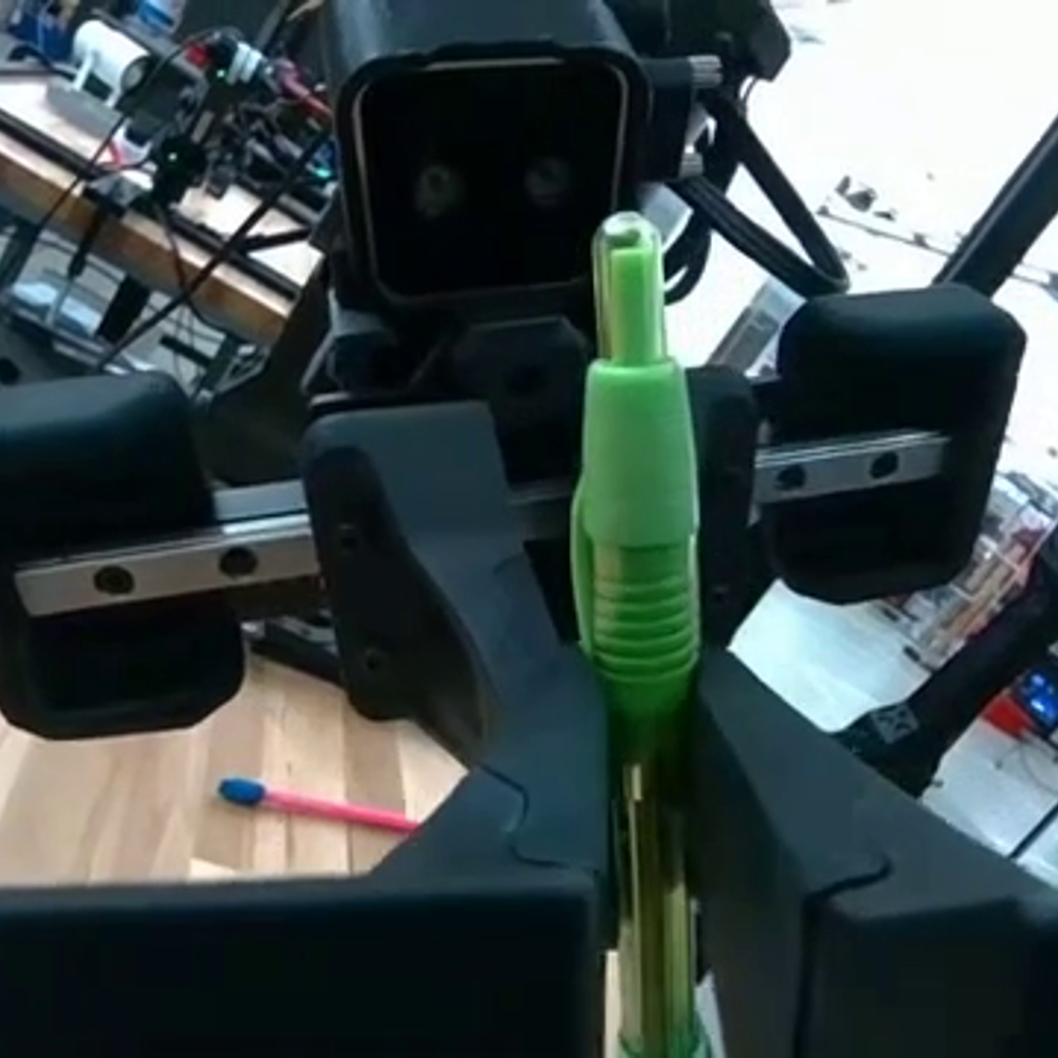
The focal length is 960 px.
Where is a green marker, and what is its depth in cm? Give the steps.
Position in the image: (639, 486)
Edge pixels: (583, 636), (698, 635)
Apparent size = √((698 - 583)² + (636 - 635)²) = 115 px
Real size ≈ 1.2 cm
Depth = focal length × real size / apparent size = 960 × 1.2 / 115 = 10.0 cm
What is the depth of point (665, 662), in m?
0.096
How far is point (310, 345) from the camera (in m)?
0.558
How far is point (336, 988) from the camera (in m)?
0.035
